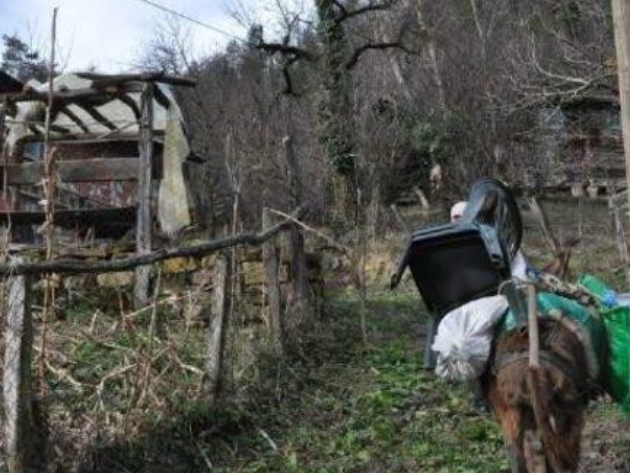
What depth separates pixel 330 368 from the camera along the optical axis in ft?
26.4

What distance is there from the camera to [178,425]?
5717 millimetres

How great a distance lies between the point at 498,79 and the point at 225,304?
547 inches

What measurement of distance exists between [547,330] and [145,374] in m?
2.62

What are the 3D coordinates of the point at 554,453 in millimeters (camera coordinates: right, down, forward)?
(1240, 1120, 4322)

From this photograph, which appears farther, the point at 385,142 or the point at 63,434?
the point at 385,142

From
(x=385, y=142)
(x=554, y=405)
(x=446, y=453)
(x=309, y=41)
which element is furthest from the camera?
(x=309, y=41)

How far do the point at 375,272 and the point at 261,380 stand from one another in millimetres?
7988

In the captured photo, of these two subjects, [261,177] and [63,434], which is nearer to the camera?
[63,434]

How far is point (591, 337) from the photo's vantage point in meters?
4.71

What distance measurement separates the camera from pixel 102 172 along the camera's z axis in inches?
399

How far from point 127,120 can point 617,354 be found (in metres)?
9.65

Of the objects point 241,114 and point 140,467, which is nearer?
point 140,467

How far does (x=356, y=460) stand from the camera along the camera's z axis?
5843mm

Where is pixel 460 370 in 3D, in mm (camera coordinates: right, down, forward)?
(823, 757, 4729)

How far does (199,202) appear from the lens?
15.1 metres

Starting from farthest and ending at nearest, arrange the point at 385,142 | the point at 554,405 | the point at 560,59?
1. the point at 385,142
2. the point at 560,59
3. the point at 554,405

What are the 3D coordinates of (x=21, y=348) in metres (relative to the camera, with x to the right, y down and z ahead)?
(-1.59, 0.60, 4.45)

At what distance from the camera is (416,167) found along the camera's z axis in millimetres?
21047

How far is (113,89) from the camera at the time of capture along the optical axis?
30.7 ft

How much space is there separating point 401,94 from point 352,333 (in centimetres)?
1379

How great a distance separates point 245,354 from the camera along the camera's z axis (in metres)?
7.01

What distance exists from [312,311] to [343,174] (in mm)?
9458
